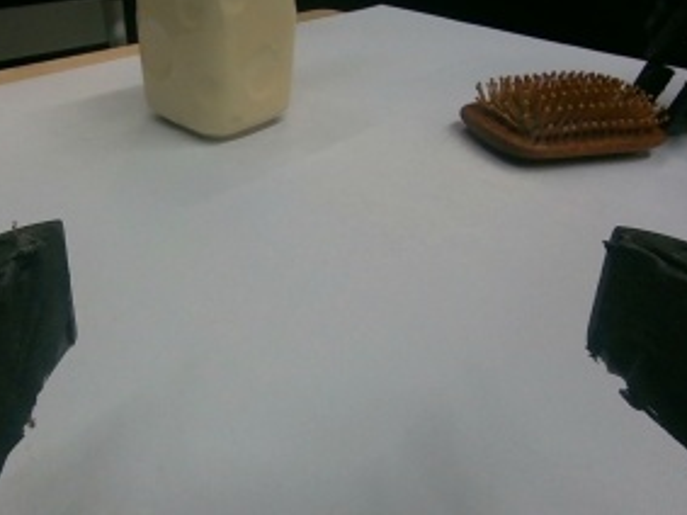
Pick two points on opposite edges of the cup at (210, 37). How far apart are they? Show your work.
Actual size: about 9.9 cm
Endpoints: (139, 37), (294, 37)
Size in pixels = 294 - 139 = 155 px
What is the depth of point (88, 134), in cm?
34.4
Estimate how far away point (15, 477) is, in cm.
15.0
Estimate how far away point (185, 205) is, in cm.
27.8
